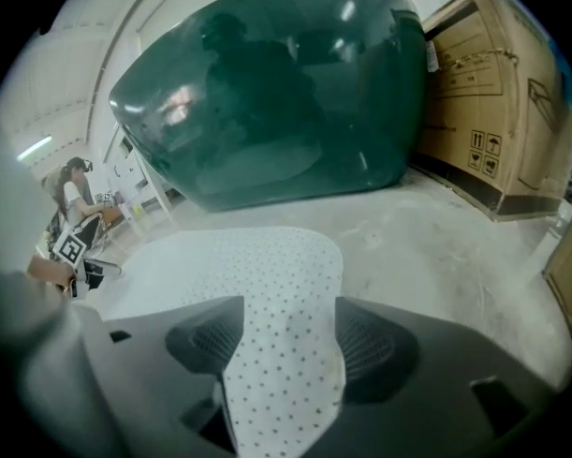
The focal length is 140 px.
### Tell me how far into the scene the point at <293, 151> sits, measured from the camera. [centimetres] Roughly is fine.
29 centimetres.

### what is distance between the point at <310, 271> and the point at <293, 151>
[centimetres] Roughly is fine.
25 centimetres.

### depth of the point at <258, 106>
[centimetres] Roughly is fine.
23 centimetres.

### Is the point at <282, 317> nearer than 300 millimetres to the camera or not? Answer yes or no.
Yes.

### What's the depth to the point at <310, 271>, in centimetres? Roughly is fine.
20 centimetres.

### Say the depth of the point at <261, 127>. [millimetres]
261 millimetres.

